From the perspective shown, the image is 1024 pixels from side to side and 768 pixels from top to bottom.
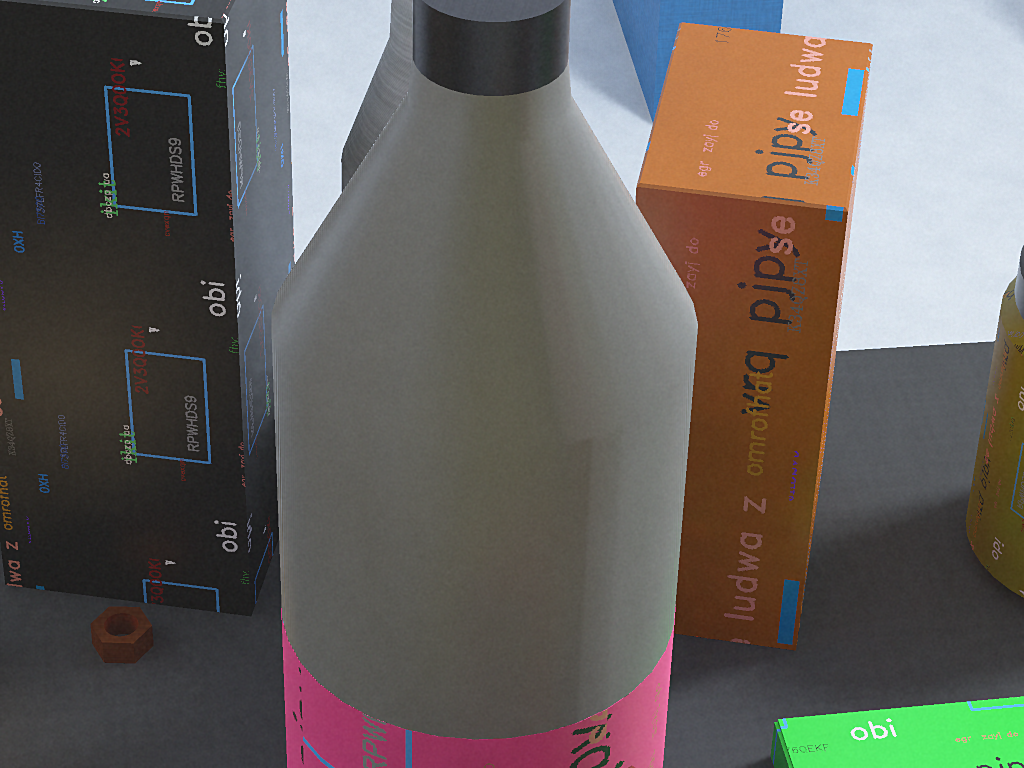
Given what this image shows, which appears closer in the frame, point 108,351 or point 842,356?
point 108,351

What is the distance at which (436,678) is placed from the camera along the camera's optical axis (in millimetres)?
562

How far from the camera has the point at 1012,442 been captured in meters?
0.813

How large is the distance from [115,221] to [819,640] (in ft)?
0.821

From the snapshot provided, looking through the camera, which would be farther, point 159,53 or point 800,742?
point 800,742

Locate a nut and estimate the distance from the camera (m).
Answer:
[118,625], 0.819 m

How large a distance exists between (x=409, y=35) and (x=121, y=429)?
14.6cm

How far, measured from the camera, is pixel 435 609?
21.67 inches

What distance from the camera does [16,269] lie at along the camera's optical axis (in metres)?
0.762

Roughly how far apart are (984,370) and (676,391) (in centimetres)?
41.4

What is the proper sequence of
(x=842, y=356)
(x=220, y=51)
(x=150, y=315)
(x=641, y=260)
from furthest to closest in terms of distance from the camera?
1. (x=842, y=356)
2. (x=150, y=315)
3. (x=220, y=51)
4. (x=641, y=260)

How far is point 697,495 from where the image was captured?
792 millimetres

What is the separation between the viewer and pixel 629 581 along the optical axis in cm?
56.2

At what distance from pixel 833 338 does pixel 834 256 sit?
0.111 ft

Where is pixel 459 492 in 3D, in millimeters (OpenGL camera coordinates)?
(-10, -21, -531)

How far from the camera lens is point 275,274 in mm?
804

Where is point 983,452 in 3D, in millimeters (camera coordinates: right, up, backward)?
(145, -21, -835)

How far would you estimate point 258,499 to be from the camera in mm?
818
